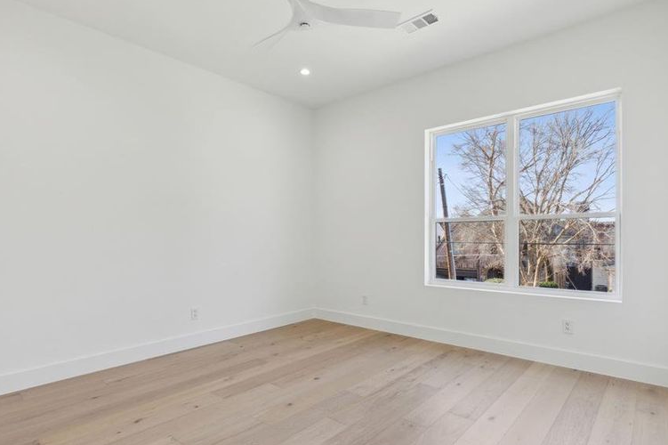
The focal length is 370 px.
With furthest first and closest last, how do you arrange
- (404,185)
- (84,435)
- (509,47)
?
(404,185) > (509,47) > (84,435)

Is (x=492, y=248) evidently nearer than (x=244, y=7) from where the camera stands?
No

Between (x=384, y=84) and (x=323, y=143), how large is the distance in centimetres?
119

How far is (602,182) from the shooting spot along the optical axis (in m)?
3.13

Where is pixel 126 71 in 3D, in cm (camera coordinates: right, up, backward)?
(-193, 140, -351)

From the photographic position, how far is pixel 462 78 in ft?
12.7

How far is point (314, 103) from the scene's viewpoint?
516 centimetres

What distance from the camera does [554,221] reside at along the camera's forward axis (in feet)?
11.0

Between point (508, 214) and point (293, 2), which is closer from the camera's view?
point (293, 2)

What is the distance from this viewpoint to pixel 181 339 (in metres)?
3.76

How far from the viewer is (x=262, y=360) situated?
3441mm

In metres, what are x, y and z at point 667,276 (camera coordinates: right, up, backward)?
(2.49, -0.40, -2.69)

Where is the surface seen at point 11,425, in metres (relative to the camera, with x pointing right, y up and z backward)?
(-2.01, -1.27, -2.27)

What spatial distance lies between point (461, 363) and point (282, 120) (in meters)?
3.62

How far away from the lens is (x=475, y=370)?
3.07 meters

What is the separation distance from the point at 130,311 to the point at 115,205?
99 cm

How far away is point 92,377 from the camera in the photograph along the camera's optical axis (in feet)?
10.0

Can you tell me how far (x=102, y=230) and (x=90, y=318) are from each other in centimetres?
76

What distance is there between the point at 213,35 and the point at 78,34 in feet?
3.64

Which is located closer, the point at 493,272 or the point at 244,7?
the point at 244,7

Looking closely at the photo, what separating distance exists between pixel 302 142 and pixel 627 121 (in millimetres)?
3610

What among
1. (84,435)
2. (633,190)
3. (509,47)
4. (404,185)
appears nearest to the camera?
(84,435)

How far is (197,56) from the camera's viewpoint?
12.5 ft
